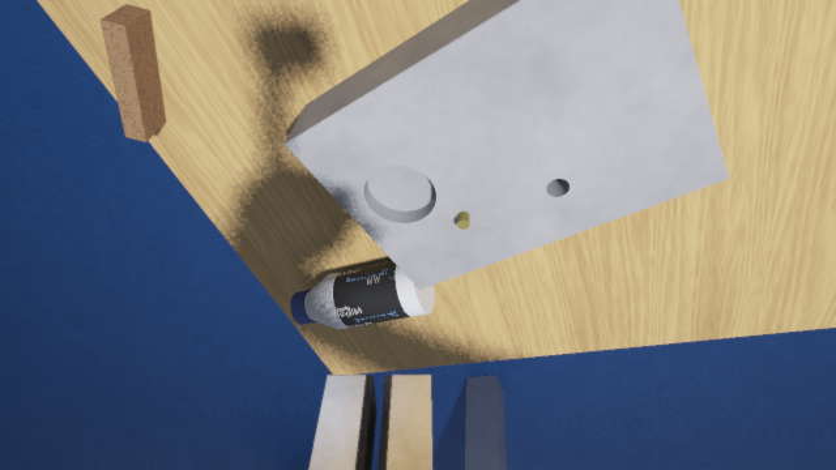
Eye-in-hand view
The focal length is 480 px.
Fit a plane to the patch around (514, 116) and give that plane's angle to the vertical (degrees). approximately 90 degrees
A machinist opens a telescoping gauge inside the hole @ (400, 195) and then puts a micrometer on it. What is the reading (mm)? approximately 46 mm
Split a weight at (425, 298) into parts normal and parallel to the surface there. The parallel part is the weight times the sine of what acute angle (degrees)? approximately 89 degrees
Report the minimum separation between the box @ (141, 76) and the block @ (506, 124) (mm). approximately 97 mm
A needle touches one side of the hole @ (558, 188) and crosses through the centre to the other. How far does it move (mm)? approximately 14 mm
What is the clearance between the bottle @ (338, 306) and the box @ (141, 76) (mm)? approximately 168 mm
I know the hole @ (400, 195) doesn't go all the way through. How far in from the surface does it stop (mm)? approximately 12 mm
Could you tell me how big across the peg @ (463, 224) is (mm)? approximately 8 mm
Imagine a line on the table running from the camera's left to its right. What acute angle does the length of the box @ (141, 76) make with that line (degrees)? approximately 76 degrees
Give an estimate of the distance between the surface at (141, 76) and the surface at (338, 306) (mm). approximately 213 mm
